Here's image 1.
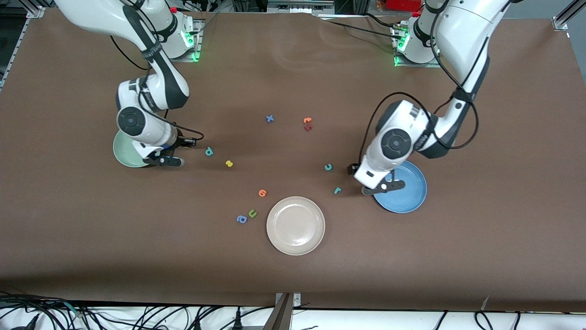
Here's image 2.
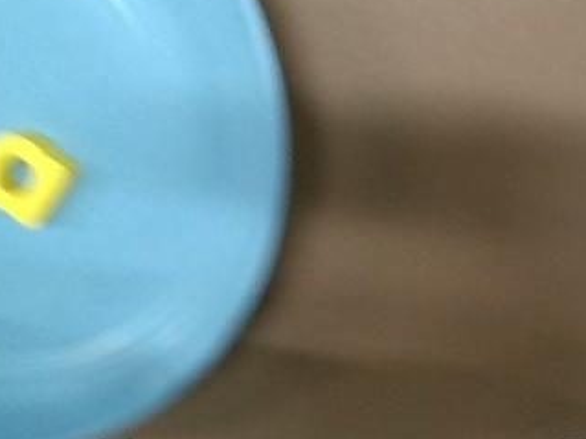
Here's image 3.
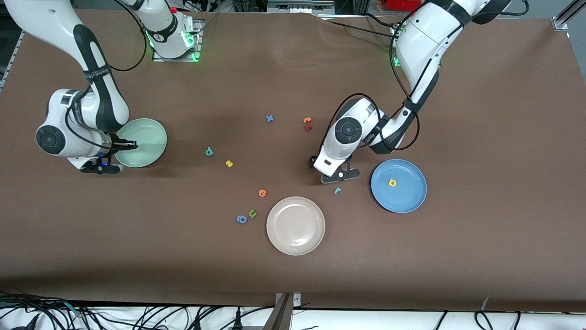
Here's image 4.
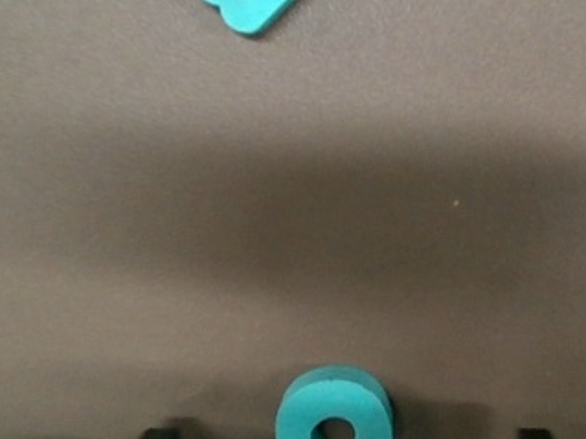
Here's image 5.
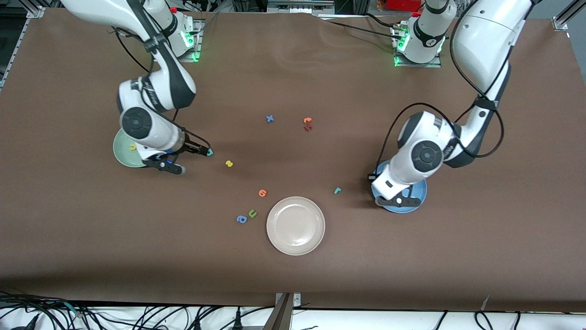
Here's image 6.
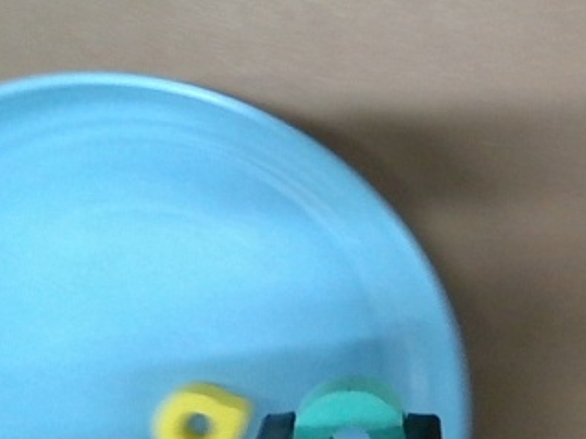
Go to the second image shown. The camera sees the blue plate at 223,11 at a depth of nineteen centimetres.
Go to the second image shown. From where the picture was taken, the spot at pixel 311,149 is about twenty-one centimetres away.
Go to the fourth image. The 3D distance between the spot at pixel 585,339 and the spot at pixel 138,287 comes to ten centimetres.
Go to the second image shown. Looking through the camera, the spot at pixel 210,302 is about twenty-one centimetres away.
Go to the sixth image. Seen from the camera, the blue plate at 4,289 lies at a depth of twenty-three centimetres.
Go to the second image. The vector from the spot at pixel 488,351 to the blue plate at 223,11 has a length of thirteen centimetres.
